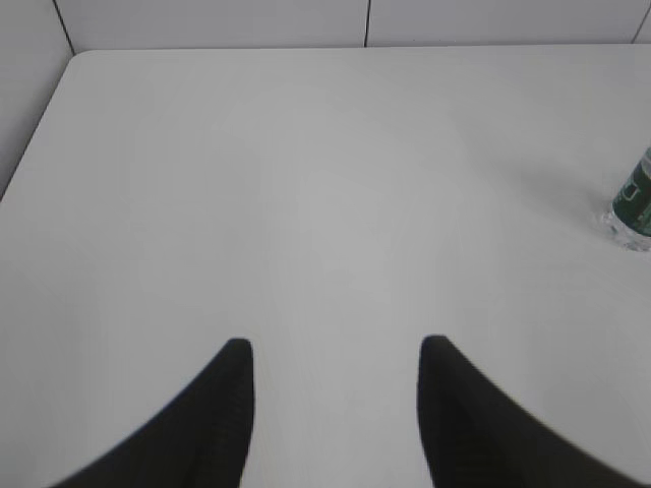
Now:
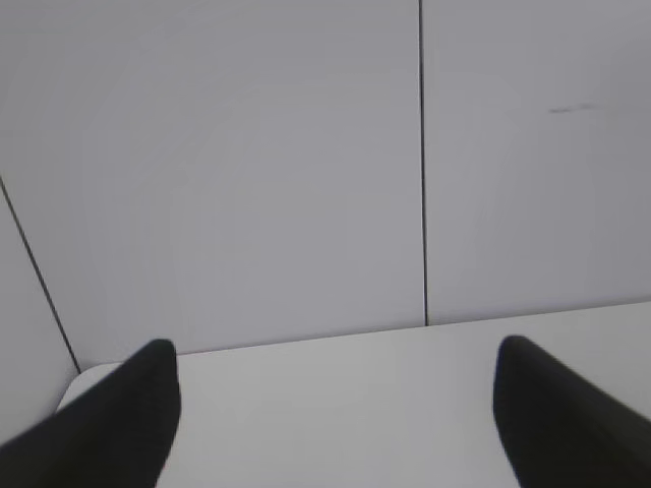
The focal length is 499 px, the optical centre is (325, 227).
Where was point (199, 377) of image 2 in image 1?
[181, 62]
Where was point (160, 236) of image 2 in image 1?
out of view
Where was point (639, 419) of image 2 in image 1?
on the gripper
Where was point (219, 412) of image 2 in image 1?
[198, 83]
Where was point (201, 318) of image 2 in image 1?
[180, 17]
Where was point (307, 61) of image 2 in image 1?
out of view
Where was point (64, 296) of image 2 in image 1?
out of view
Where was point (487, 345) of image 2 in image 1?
[408, 59]
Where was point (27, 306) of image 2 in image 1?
out of view
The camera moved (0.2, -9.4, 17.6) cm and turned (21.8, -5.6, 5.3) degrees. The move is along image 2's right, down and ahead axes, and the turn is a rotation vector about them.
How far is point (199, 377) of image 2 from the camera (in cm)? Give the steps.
In image 1: (181, 62)
Lens distortion: small
With the camera's turn undone = (181, 62) rotated by (-21.8, 5.6, -5.3) degrees = (233, 270)
Parallax in y = 270 - 377 = -107 px
Pixels from centre = 270 - 227 = 43 px
Depth = (focal length * move down - pixels from centre * move ahead) / parallax = (499 * (-9.4) - 43 * 17.6) / (-107) = (-4690.6 - 756.8) / (-107) = -5447.4 / (-107) = 50.9 cm
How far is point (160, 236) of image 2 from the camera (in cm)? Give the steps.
In image 1: out of view, so can't triangulate
Estimated depth: about 51.5 cm
